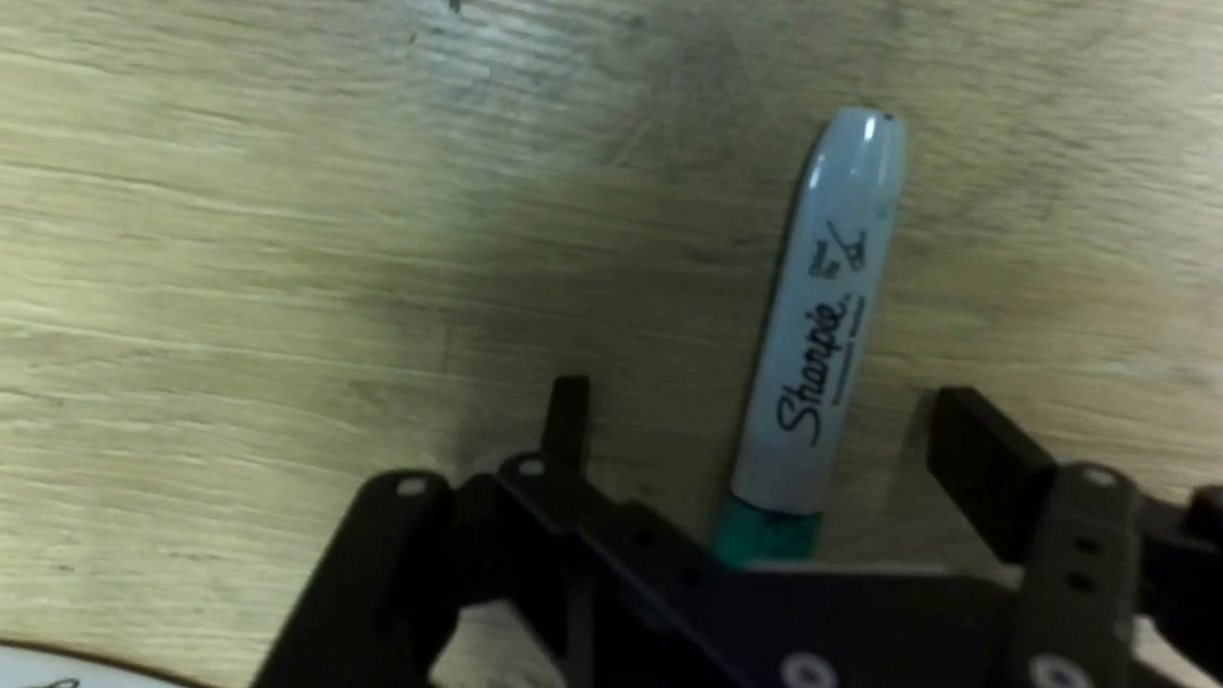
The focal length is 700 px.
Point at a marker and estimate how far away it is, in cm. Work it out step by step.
Pixel: (813, 347)
Edge pixels: (766, 328), (864, 352)
Span in the image = sqrt((864 - 766)^2 + (352 - 328)^2) = 101 px
Real span: about 2.2 cm
Depth = focal length * real span / span in the image = 700 * 2.2 / 101 = 15.2 cm
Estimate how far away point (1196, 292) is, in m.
0.17
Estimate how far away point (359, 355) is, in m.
0.16
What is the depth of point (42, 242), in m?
0.15
